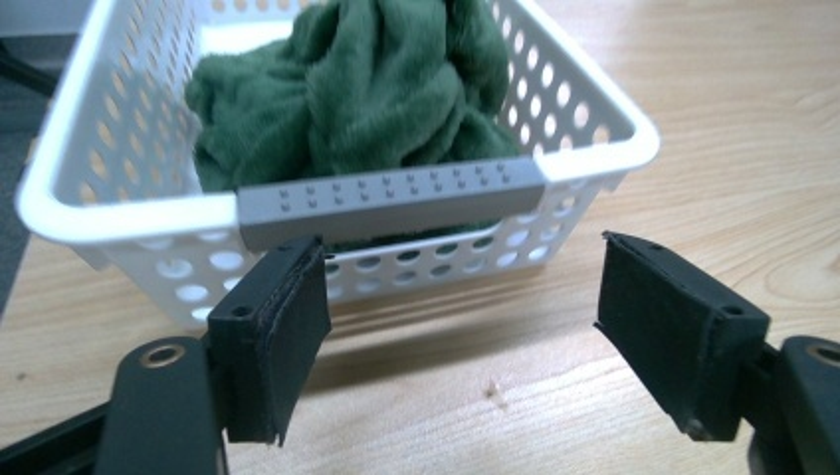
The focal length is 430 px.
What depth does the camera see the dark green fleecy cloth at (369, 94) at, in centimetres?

13.9 cm.

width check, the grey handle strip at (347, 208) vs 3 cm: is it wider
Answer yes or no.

No.

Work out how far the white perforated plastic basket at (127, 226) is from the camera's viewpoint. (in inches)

3.9 in.

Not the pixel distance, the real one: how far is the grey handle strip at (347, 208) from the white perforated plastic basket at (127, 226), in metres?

0.051 m.

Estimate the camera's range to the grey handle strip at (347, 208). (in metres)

0.107 m.

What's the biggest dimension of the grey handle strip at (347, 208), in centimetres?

8.0 cm.

